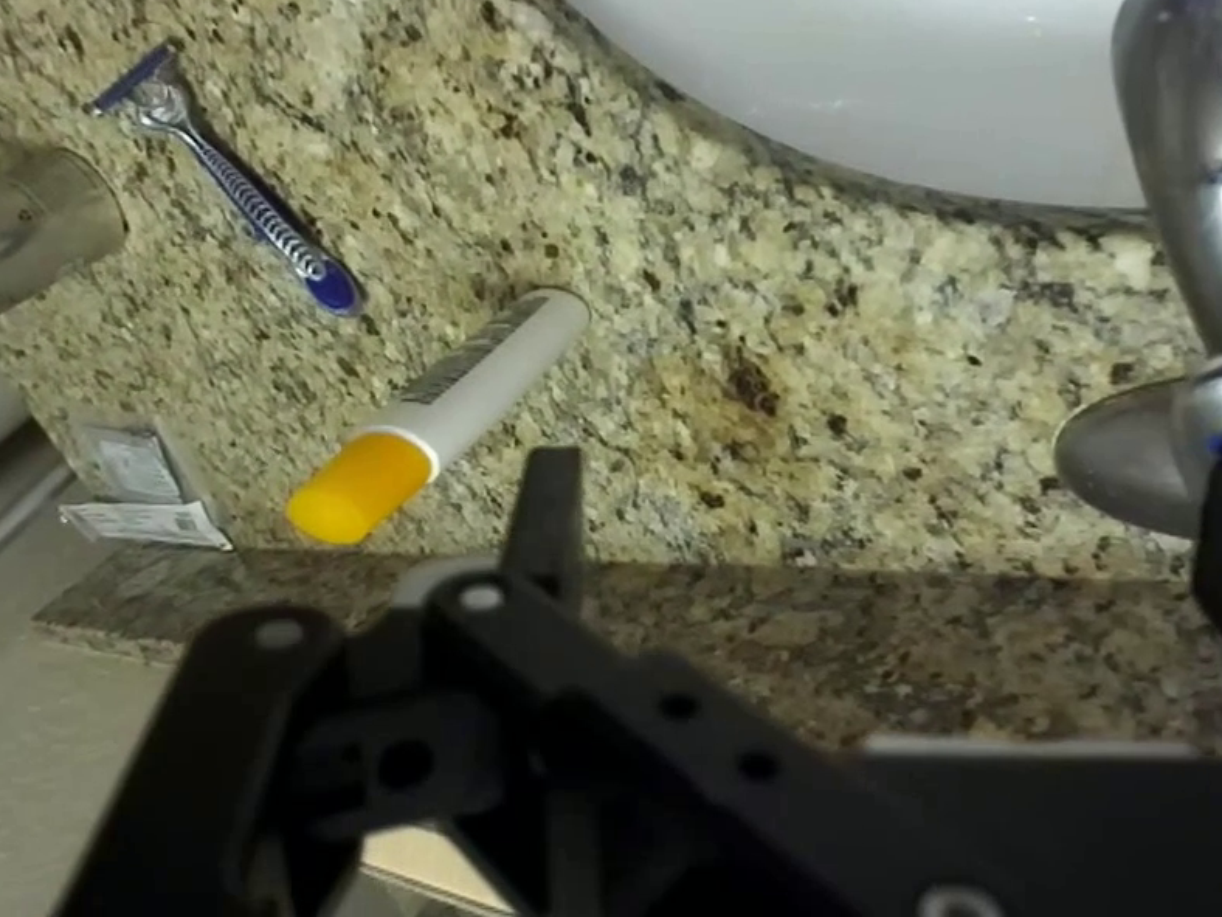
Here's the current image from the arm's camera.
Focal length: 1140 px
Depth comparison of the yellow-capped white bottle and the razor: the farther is the razor.
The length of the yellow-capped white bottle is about 0.118 m.
